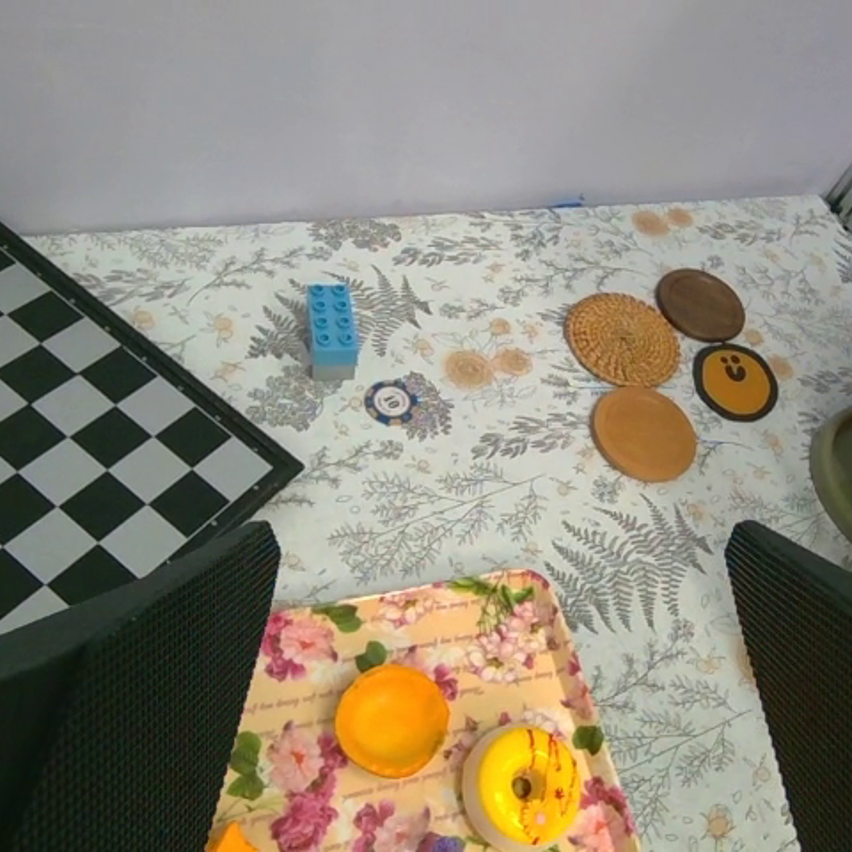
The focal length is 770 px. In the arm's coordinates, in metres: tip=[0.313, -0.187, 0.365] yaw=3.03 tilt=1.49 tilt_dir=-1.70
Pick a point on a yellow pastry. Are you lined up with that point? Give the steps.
Yellow pastry: pixel (520, 776)
Where the gripper would land if lowered vertically: (354, 815)
Offset right in the picture ≈ 0.090 m
Offset up in the picture ≈ 0.021 m
Picture right, in the arm's axes = (cos(yaw), sin(yaw)) = (cos(3.03), sin(3.03)) = (-0.994, 0.111)
Picture up, in the arm's axes = (-sin(yaw), cos(yaw)) = (-0.111, -0.994)
Move = offset right × picture right + offset up × picture up = 0.090 × (-0.994, 0.111) + 0.021 × (-0.111, -0.994) = (-0.092, -0.011) m
Goal = tip + move = (0.313, -0.187) + (-0.092, -0.011) = (0.221, -0.198) m
Length of the move = √((-0.092)² + (-0.011)²) = 0.093 m
Lined up (within 0.02 m)? 0.093 ≥ 0.02, so no
